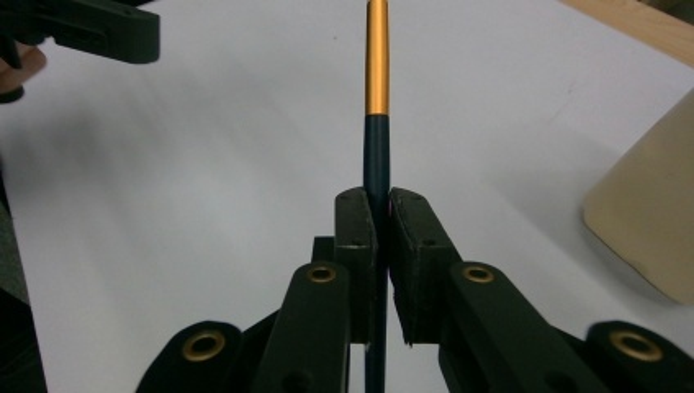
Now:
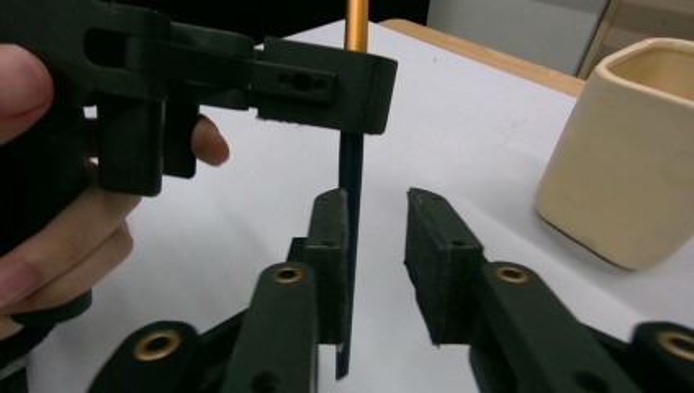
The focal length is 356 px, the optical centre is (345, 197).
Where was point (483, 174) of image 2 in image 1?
[525, 160]
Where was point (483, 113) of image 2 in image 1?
[535, 71]
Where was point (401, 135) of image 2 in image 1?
[432, 100]
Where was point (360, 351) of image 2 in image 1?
hidden
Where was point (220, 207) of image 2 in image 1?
[225, 189]
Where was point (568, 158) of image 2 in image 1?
[640, 177]
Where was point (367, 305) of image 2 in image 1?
hidden
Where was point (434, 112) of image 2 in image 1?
[475, 66]
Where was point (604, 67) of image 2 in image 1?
out of view
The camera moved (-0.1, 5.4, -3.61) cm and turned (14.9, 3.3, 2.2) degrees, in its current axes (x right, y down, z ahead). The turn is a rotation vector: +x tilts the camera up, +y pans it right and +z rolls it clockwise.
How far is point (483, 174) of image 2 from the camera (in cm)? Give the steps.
Match in image 1: (525, 160)
Lens distortion: small
With the camera's turn undone = (525, 160) rotated by (-14.9, -3.3, -2.2) degrees = (501, 247)
Disparity in y = 247 - 174 = 73 px
Pixels from centre = 247 - 197 = 50 px
Depth = (focal length * move down - pixels from centre * move ahead) / disparity = (356 * 5.4 - 50 * (-3.61)) / 73 = (1922.4 - (-180.5)) / 73 = 2102.9 / 73 = 28.8 cm
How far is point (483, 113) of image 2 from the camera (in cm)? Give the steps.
Match in image 1: (535, 71)
Lens distortion: small
With the camera's turn undone = (535, 71) rotated by (-14.9, -3.3, -2.2) degrees = (497, 164)
Disparity in y = 164 - 113 = 51 px
Pixels from centre = 164 - 197 = -33 px
Depth = (focal length * move down - pixels from centre * move ahead) / disparity = (356 * 5.4 - (-33) * (-3.61)) / 51 = (1922.4 - 119.13) / 51 = 1803.27 / 51 = 35.4 cm
